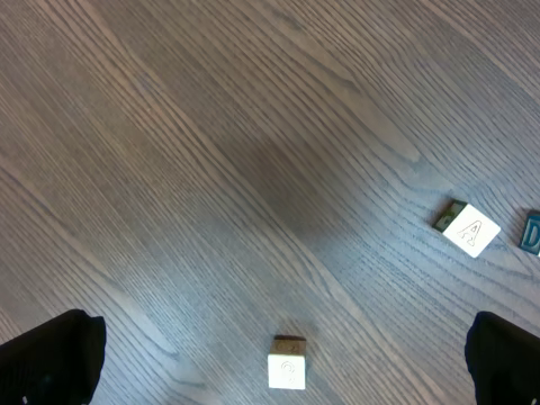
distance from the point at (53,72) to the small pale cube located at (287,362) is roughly 338 mm
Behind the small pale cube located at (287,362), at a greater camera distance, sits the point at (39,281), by 63 mm.
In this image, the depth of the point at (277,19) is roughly 305 mm.
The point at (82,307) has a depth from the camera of 359 mm.
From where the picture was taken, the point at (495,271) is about 296 mm away.
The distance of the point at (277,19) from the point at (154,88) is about 123 mm.
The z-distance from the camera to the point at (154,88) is 327 mm.
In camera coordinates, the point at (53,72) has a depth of 341 mm.
